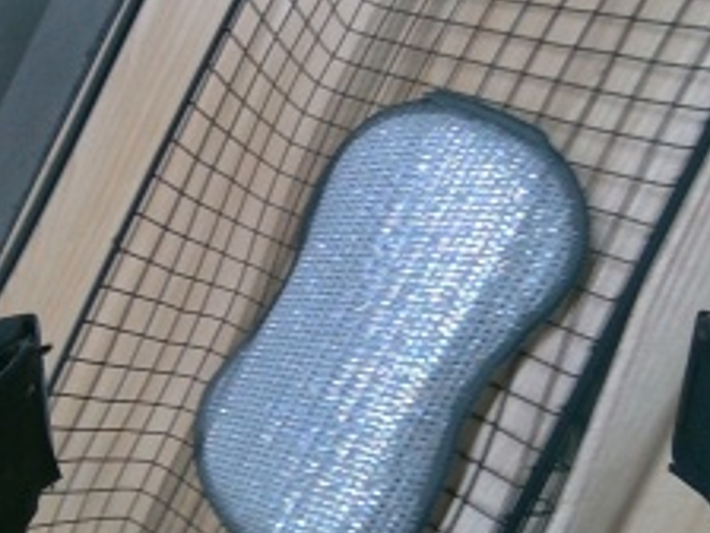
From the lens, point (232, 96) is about 31.8 centimeters away.
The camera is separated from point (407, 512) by 22.7 centimeters.
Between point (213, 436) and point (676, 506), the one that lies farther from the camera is point (213, 436).
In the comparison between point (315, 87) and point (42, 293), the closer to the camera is point (315, 87).
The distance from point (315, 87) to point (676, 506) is 20.9 centimeters.
